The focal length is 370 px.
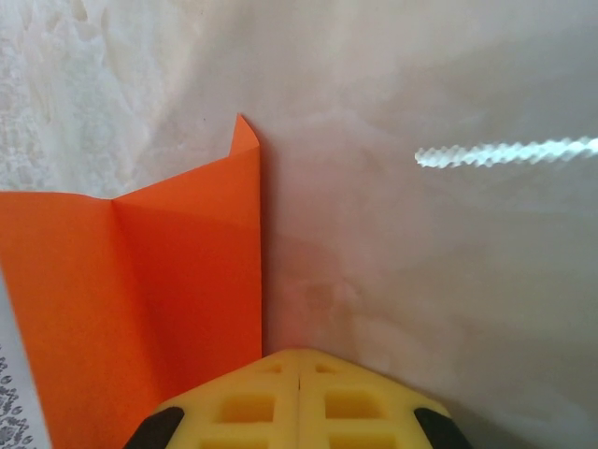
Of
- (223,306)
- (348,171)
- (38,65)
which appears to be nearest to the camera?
(348,171)

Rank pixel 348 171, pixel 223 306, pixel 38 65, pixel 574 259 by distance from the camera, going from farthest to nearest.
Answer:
pixel 38 65 > pixel 223 306 > pixel 348 171 > pixel 574 259

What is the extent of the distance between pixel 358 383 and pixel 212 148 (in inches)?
2.62

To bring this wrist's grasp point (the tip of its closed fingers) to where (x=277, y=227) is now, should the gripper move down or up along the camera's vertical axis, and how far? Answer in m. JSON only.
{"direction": "up", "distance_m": 0.035}

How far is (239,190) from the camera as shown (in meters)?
0.089

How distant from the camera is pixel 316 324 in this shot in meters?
0.085

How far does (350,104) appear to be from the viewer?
64 millimetres

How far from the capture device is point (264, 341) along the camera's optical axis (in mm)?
102

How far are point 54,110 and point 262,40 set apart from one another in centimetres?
16.0

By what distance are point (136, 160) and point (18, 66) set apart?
14.8 centimetres

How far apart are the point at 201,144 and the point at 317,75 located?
4.4cm

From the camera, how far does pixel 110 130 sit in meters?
0.140

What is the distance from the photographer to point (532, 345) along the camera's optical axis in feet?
0.175

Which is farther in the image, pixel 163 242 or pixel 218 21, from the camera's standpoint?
pixel 163 242

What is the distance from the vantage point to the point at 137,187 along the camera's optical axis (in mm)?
135

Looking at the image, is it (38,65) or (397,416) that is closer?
(397,416)

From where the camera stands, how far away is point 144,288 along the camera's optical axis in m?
0.125

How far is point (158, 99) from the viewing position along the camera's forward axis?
10.9 centimetres

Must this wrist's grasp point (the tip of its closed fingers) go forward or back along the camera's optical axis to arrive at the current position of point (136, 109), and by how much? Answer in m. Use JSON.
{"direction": "forward", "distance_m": 0.027}

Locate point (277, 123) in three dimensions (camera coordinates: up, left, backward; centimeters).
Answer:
(2.2, 0.5, -7.8)

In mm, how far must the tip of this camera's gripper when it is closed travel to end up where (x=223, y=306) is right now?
29

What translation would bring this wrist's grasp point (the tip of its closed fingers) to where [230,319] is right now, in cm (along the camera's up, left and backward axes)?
(0.9, 2.1, -1.2)

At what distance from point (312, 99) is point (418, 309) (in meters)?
0.043

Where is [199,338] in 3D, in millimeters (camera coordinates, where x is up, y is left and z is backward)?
(-35, 32, -117)

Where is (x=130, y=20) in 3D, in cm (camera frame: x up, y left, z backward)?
(6.3, 5.1, -10.9)

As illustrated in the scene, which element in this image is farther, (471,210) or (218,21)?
(218,21)
